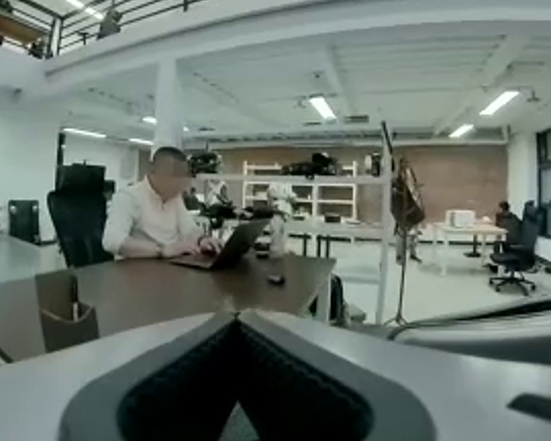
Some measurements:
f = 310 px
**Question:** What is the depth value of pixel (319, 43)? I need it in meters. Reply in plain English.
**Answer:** I'd say 2.40 m.

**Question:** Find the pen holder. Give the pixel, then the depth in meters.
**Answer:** (66, 313), 0.49 m

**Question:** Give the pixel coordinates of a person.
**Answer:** (156, 215)

